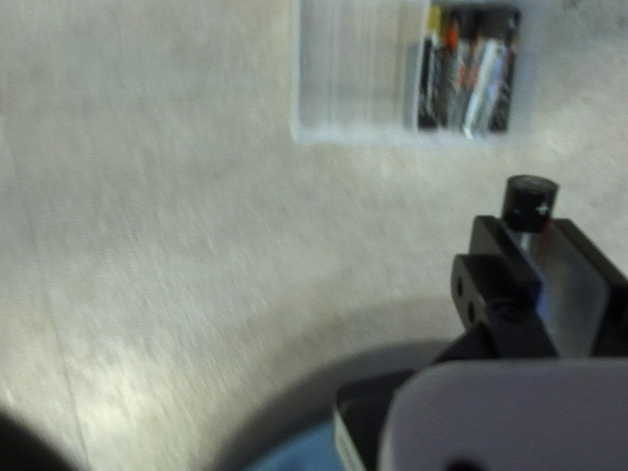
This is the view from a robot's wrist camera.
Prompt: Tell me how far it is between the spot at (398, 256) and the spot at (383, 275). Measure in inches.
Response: Around 0.5 inches

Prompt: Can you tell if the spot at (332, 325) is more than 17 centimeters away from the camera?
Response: Yes

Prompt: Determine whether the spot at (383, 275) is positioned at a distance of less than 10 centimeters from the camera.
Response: No

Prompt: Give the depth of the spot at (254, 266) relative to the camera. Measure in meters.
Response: Around 0.240 meters

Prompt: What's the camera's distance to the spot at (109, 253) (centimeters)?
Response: Around 22.9 centimeters

